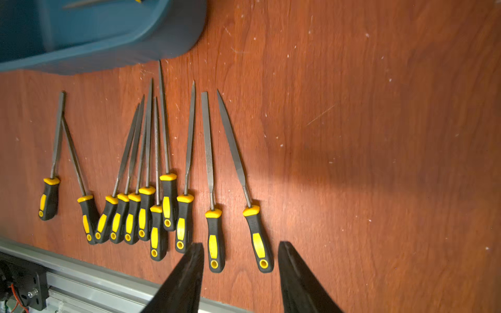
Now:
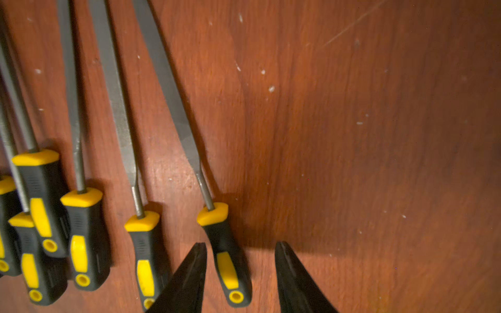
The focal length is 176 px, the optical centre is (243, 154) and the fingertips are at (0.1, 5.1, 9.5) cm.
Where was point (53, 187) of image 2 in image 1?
[173, 192]
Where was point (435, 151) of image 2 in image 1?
[379, 179]
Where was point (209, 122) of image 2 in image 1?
[250, 161]
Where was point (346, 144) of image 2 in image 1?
[324, 174]
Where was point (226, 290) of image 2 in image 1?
[257, 258]
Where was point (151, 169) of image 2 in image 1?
[219, 185]
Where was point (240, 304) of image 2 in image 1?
[266, 269]
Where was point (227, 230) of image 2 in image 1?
[259, 220]
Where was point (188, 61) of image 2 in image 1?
[241, 133]
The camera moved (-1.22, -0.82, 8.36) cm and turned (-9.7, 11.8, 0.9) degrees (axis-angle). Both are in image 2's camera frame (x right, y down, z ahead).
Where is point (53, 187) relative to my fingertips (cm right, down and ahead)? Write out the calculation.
In image 1: (173, 192)
Lens distortion: small
Corrected for the turn = (173, 192) rotated by (9.7, -11.8, -0.9) degrees = (129, 166)
Shift in x = 129 − 53 = 76 px
Pixels from centre = 129 − 243 = -114 px
Depth = (focal length × move right − pixels from centre × move ahead) ÷ shift = (176 × (-1.22) − (-114) × 8.36) ÷ 76 = (-214.72 − (-953.04)) ÷ 76 = 738.32 ÷ 76 = 9.7 cm
Right of the camera = (x − centre x) × depth ÷ focal length = (53 − 243) × 9.7 ÷ 176 = -10.5 cm
Down from the camera = (y − centre y) × depth ÷ focal length = (187 − 154) × 9.7 ÷ 176 = 1.8 cm
Offset = (right, down, depth) − fingertips = (-10.5, 1.8, 9.7) − (0.1, 5.1, 9.5) = (-10.6, -3.3, 0.2) cm
If I closed now, would that point be between the fingertips? no
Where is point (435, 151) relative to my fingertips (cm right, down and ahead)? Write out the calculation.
In image 1: (379, 179)
Lens distortion: small
Corrected for the turn = (379, 179) rotated by (9.7, -11.8, -0.9) degrees = (328, 146)
Shift in x = 328 − 435 = -107 px
Pixels from centre = 328 − 243 = 85 px
Depth = (focal length × move right − pixels from centre × move ahead) ÷ shift = (176 × (-1.22) − 85 × 8.36) ÷ (-107) = (-214.72 − 710.6) ÷ (-107) = -925.32 ÷ (-107) = 8.6 cm
Right of the camera = (x − centre x) × depth ÷ focal length = (435 − 243) × 8.6 ÷ 176 = 9.4 cm
Down from the camera = (y − centre y) × depth ÷ focal length = (151 − 154) × 8.6 ÷ 176 = -0.1 cm
Offset = (right, down, depth) − fingertips = (9.4, -0.1, 8.6) − (0.1, 5.1, 9.5) = (9.3, -5.2, -0.9) cm
If I closed now, would that point be between the fingertips? no
